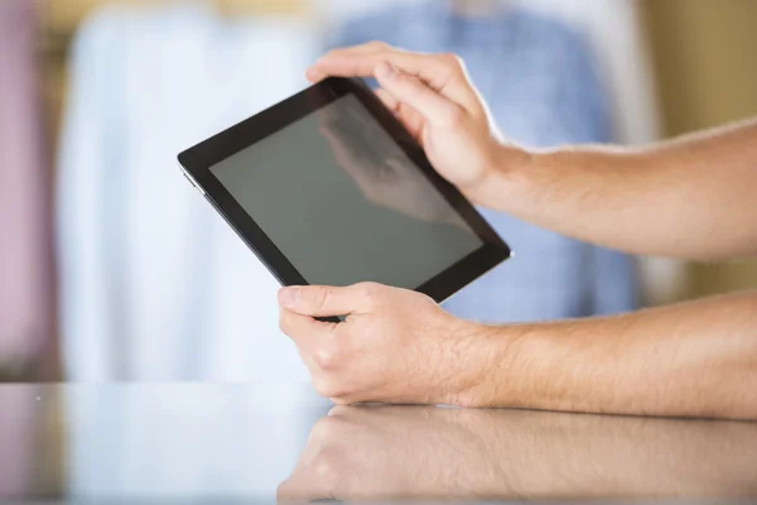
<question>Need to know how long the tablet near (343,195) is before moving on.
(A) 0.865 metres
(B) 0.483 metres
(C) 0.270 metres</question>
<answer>C</answer>
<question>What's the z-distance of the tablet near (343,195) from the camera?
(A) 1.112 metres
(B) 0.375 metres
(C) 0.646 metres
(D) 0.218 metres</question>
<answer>A</answer>
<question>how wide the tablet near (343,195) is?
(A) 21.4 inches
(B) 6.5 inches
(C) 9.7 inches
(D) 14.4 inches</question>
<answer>B</answer>
